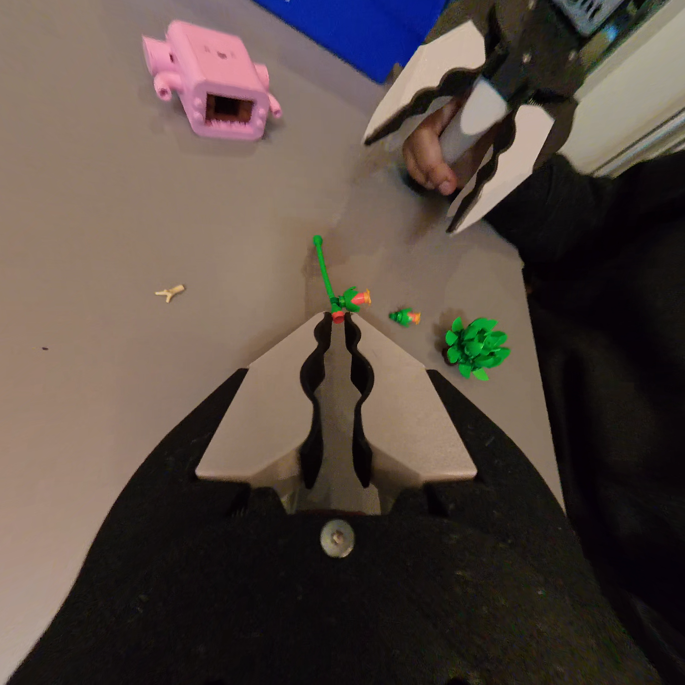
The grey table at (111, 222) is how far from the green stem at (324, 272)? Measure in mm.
About 114 millimeters

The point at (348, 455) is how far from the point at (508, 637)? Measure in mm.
About 133 millimeters

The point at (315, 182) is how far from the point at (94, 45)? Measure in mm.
About 151 millimeters

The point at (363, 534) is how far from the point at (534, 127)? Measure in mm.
About 233 millimeters

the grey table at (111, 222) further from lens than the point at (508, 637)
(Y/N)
Y

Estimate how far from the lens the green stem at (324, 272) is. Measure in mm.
About 175 millimeters

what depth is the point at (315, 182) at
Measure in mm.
About 226 millimeters

